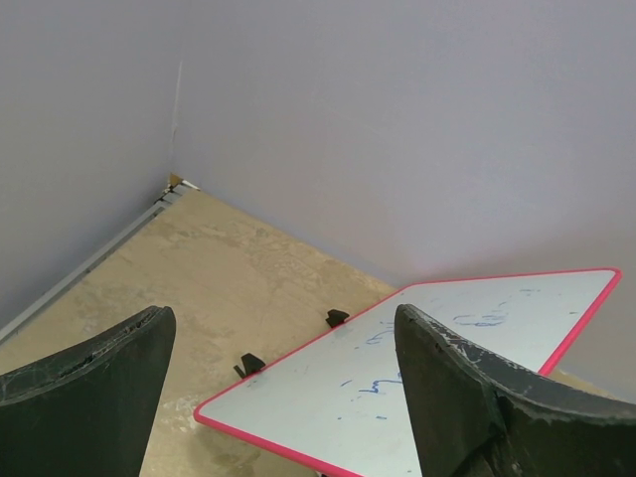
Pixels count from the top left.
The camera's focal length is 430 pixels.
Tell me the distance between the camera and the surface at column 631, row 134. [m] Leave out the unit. 0.485
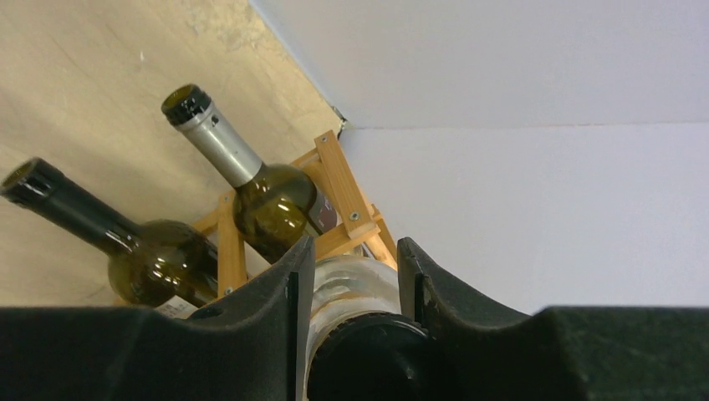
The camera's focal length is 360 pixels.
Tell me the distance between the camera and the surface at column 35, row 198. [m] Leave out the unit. 0.214
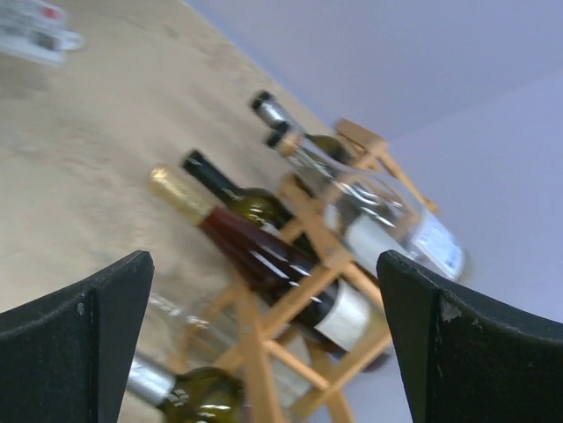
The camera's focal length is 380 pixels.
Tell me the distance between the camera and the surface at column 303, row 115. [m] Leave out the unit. 0.723
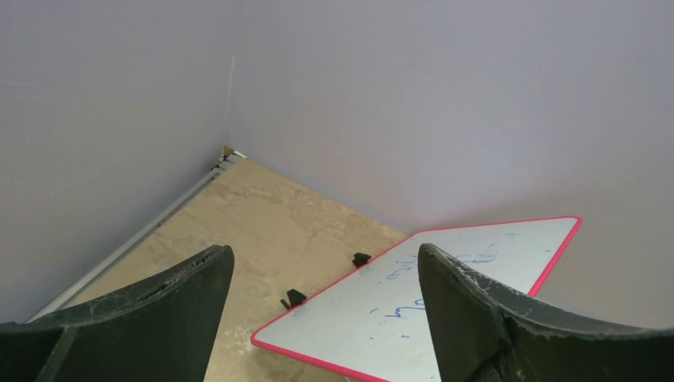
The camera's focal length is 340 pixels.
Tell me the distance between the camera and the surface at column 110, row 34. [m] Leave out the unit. 0.374
